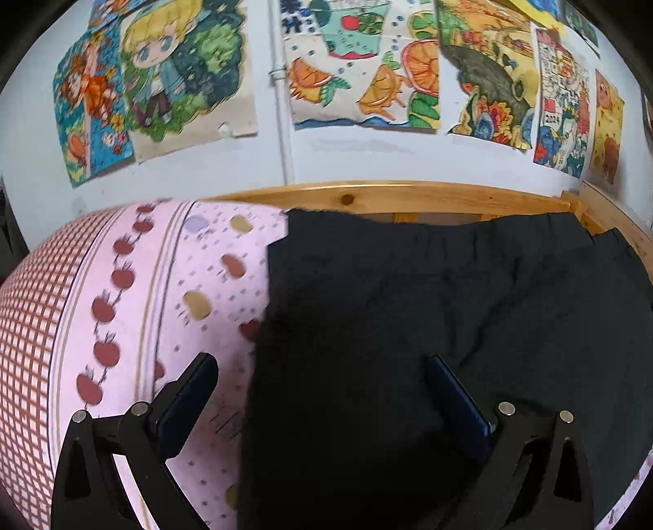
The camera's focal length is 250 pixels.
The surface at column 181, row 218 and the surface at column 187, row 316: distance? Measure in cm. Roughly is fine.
As the crow flies, the surface at column 181, row 218 to the surface at column 187, row 316 is 9 cm.

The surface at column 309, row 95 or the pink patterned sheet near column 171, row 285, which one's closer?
Measured from the camera, the closer of the pink patterned sheet near column 171, row 285 and the surface at column 309, row 95 is the pink patterned sheet near column 171, row 285.

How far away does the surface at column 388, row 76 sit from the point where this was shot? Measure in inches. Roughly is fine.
The range from the camera to the surface at column 388, row 76 is 12 in.

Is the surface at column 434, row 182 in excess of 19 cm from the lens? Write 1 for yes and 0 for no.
1

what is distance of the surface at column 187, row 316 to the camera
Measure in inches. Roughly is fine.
Along the camera's viewing axis, the surface at column 187, row 316 is 5 in out.

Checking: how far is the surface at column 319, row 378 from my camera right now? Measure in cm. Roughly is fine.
From the lens, the surface at column 319, row 378 is about 12 cm away.

